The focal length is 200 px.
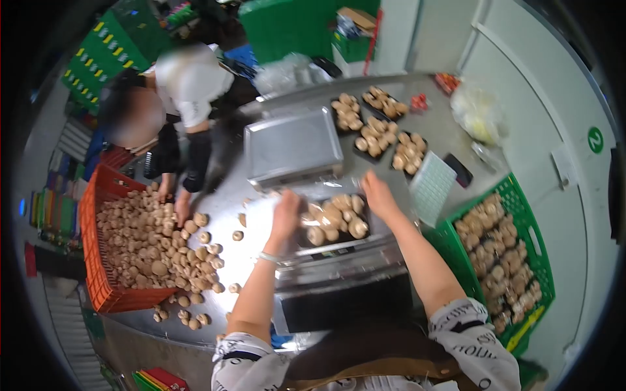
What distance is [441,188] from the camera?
62.7 cm

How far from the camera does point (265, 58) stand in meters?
1.303

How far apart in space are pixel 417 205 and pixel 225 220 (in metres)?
0.687

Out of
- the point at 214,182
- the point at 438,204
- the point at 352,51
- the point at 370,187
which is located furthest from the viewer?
the point at 352,51

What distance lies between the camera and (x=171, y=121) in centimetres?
69.9

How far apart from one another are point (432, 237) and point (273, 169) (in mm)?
539

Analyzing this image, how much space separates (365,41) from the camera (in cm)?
89.4

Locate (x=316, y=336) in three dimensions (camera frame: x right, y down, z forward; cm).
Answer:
(-0.8, 46.6, 54.3)

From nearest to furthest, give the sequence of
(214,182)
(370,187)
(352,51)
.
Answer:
(370,187)
(214,182)
(352,51)

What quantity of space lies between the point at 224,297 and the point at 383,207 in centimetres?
64.3

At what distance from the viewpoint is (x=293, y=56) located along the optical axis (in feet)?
3.796

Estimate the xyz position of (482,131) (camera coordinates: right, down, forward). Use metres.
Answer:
(0.628, -0.242, 0.549)

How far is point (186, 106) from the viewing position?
1.611ft

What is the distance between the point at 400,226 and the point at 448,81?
772 millimetres

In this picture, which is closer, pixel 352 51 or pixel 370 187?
pixel 370 187

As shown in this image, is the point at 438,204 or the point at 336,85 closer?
the point at 438,204

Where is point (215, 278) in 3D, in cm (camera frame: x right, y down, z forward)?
(-37.7, 30.7, 61.8)

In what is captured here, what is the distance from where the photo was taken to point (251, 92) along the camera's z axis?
0.831 metres

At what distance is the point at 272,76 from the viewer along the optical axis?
117.8 cm

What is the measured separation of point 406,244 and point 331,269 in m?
0.199

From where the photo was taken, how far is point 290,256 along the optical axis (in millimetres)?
493

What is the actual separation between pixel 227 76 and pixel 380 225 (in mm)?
755

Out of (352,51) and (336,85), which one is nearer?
(336,85)
